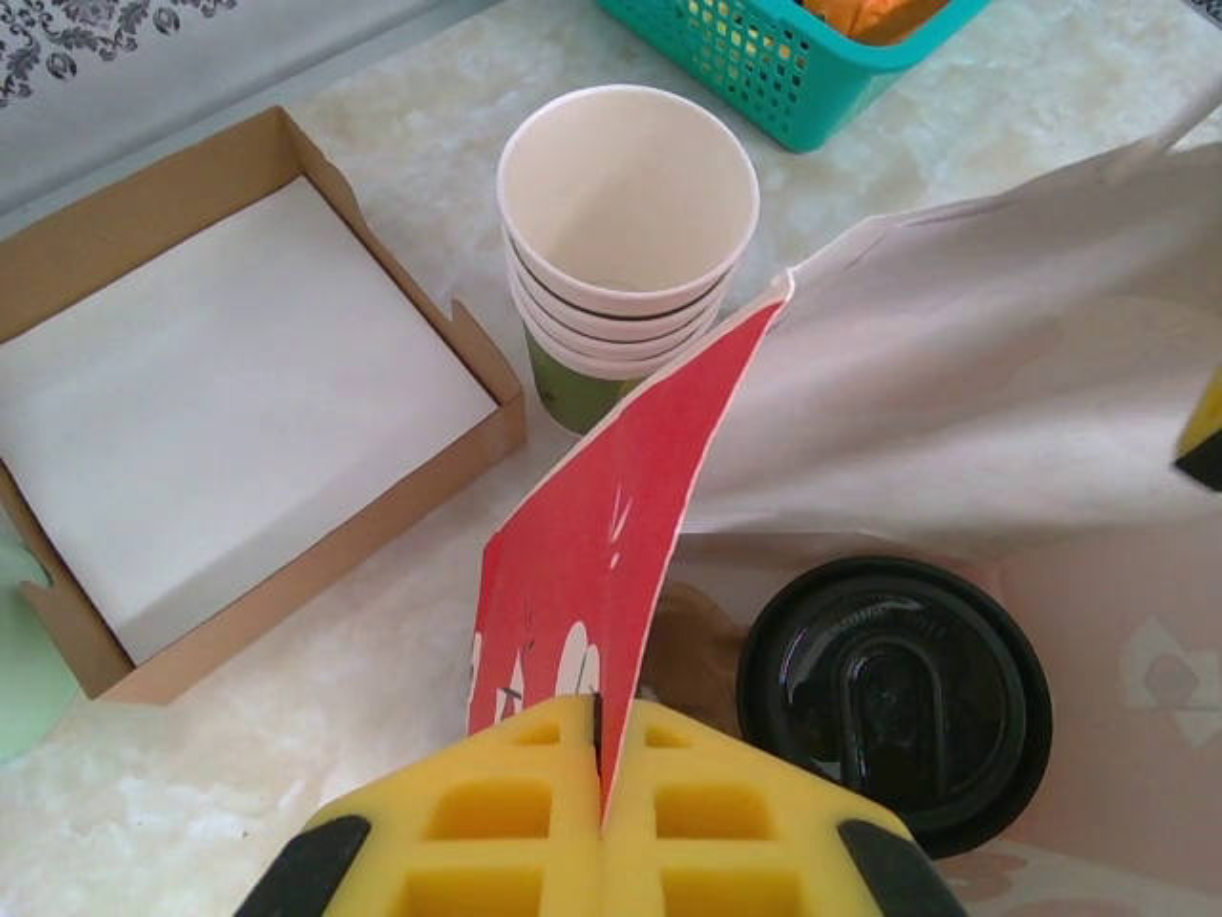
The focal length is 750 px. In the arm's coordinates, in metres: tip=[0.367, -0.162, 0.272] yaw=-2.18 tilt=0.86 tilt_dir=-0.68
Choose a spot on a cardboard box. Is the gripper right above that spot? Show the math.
Cardboard box: pixel (73, 253)
Spot straight below the gripper: (555, 771)
Error right in the picture ≈ -0.245 m
Error up in the picture ≈ 0.231 m
Picture right, in the arm's axes = (cos(yaw), sin(yaw)) = (cos(-2.18), sin(-2.18)) = (-0.572, -0.820)
Picture up, in the arm's axes = (-sin(yaw), cos(yaw)) = (0.820, -0.572)
Move = error right × picture right + error up × picture up = -0.245 × (-0.572, -0.820) + 0.231 × (0.820, -0.572) = (0.330, 0.069) m
Target = tip + move = (0.367, -0.162) + (0.330, 0.069) = (0.697, -0.093) m
Length of the move = √(0.330² + 0.069²) = 0.337 m
Lined up (within 0.02 m)? 0.337 ≥ 0.02, so no
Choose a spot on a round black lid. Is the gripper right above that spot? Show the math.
Round black lid: pixel (888, 679)
Spot straight below the gripper: (555, 771)
Error right in the picture ≈ 0.095 m
Error up in the picture ≈ 0.025 m
Picture right, in the arm's axes = (cos(yaw), sin(yaw)) = (cos(-2.18), sin(-2.18)) = (-0.572, -0.820)
Picture up, in the arm's axes = (-sin(yaw), cos(yaw)) = (0.820, -0.572)
Move = error right × picture right + error up × picture up = 0.095 × (-0.572, -0.820) + 0.025 × (0.820, -0.572) = (-0.034, -0.092) m
Target = tip + move = (0.367, -0.162) + (-0.034, -0.092) = (0.333, -0.254) m
Length of the move = √((-0.034)² + (-0.092)²) = 0.098 m
Lined up (within 0.02 m)? 0.098 ≥ 0.02, so no
